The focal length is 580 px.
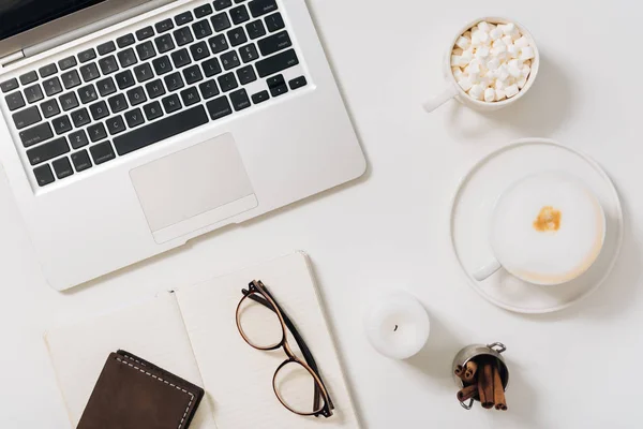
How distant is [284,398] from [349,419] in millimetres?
73

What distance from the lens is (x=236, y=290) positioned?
24.4 inches

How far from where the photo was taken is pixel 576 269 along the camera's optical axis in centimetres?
54

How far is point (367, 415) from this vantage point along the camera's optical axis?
2.08 ft

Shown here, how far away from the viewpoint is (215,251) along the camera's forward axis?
2.05ft

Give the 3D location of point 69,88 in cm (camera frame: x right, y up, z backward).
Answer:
(-26, 13, -60)

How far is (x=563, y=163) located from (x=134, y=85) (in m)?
0.45

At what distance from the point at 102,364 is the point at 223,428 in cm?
15

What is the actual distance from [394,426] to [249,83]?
0.40 m

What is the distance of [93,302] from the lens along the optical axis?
62cm

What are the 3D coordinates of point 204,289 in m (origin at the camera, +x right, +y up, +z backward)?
(-0.12, -0.08, -0.62)

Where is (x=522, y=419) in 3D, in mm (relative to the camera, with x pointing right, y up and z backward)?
(218, -223, -635)

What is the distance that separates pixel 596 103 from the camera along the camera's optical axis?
62cm

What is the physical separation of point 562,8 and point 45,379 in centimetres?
68

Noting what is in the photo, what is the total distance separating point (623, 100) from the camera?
62 centimetres

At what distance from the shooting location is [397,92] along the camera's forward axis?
625mm

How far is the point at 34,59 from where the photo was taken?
23.4 inches

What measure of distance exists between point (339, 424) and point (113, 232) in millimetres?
311
